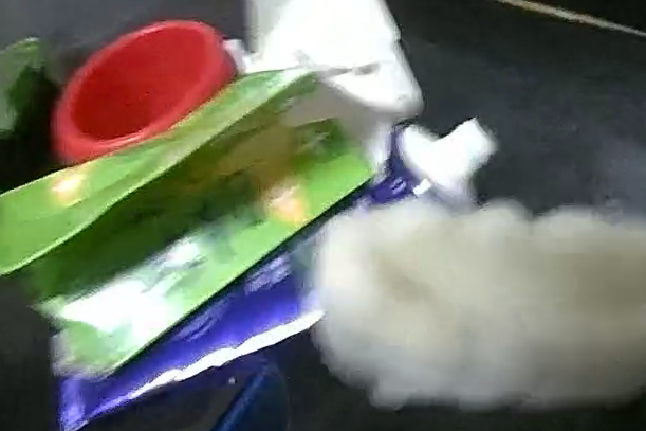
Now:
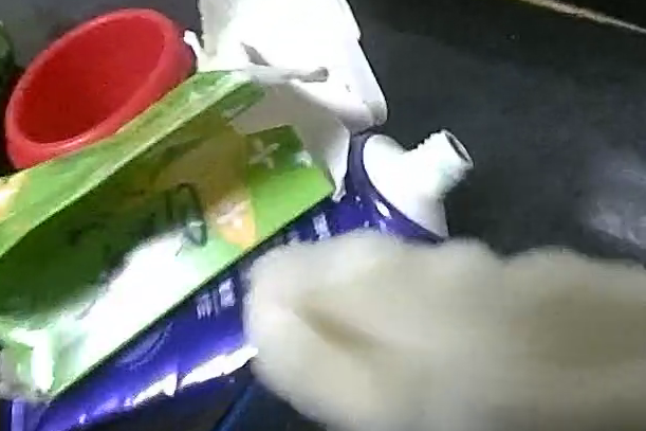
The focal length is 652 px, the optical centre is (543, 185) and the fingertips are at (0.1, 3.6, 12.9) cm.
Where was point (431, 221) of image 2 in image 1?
[465, 198]
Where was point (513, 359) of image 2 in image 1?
[542, 303]
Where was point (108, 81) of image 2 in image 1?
[159, 84]
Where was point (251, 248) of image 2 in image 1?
[300, 227]
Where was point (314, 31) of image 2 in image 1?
[357, 33]
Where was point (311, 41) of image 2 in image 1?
[354, 42]
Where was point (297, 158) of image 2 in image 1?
[343, 146]
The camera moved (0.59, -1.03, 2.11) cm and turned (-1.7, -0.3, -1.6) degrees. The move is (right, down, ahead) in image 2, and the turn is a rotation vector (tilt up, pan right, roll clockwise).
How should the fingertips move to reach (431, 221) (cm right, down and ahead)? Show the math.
In image 1: (465, 198)
Lens distortion: small
Corrected for the turn = (465, 198) rotated by (1.7, 0.3, 1.6) degrees = (468, 177)
Shift in y = 177 - 221 = -44 px
Pixels from centre = 177 - 185 = -8 px
Depth = (focal length * move down - pixels from centre * move ahead) / shift = (652 * (-1.03) - (-8) * 2.11) / (-44) = (-671.56 - (-16.88)) / (-44) = -654.68 / (-44) = 14.9 cm
Right of the camera = (x - centre x) * depth / focal length = (431 - 543) * 14.9 / 652 = -2.6 cm
Down from the camera = (y - centre y) * depth / focal length = (221 - 185) * 14.9 / 652 = 0.8 cm
From the fingertips = (right, down, depth) - fingertips = (-2.6, 0.8, 14.9) - (0.1, 3.6, 12.9) = (-2.7, -2.8, 2.0) cm
Between the fingers? no
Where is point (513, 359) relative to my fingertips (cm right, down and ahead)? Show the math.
In image 1: (542, 303)
Lens distortion: small
Corrected for the turn = (542, 303) rotated by (1.7, 0.3, 1.6) degrees = (542, 283)
Shift in y = 283 - 359 = -76 px
Pixels from centre = 283 - 185 = 98 px
Depth = (focal length * move down - pixels from centre * move ahead) / shift = (652 * (-1.03) - 98 * 2.11) / (-76) = (-671.56 - 206.78) / (-76) = -878.34 / (-76) = 11.6 cm
Right of the camera = (x - centre x) * depth / focal length = (513 - 543) * 11.6 / 652 = -0.5 cm
Down from the camera = (y - centre y) * depth / focal length = (359 - 185) * 11.6 / 652 = 3.1 cm
From the fingertips = (right, down, depth) - fingertips = (-0.5, 3.1, 11.6) - (0.1, 3.6, 12.9) = (-0.6, -0.5, -1.3) cm
Between the fingers? yes
